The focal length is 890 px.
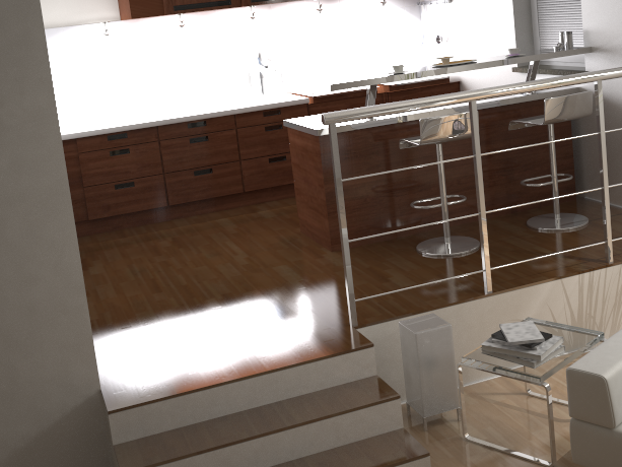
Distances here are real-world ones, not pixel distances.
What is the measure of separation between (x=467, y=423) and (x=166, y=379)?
4.63ft

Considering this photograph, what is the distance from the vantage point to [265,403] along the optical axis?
13.2ft

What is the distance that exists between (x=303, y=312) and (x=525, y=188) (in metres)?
2.16

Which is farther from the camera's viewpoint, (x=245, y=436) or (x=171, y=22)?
(x=171, y=22)

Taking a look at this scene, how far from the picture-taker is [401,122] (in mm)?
5637

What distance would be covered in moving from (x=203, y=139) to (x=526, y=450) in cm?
386

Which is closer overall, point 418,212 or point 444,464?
point 444,464

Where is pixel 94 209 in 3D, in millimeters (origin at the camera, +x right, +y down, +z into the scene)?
(-1638, -187, 6791)

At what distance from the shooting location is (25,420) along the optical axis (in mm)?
3939

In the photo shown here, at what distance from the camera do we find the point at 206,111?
23.1 ft

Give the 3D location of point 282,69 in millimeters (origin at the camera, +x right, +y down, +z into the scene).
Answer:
(-250, -1437, 7695)

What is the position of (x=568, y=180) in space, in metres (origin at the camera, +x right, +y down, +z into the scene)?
(1.65, -0.34, 5.67)

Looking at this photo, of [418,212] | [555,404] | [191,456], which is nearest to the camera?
[191,456]

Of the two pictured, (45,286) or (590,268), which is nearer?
(45,286)

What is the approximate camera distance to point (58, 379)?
3947 mm

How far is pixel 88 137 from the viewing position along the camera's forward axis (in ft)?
21.9

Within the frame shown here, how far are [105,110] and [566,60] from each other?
368 cm

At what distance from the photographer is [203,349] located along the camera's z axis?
4323 millimetres

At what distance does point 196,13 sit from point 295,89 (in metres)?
1.10

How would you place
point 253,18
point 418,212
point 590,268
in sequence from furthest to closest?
point 253,18
point 418,212
point 590,268

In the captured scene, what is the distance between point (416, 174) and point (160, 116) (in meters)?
2.36

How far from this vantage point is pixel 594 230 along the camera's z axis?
545 centimetres

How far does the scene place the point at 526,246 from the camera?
5.31m
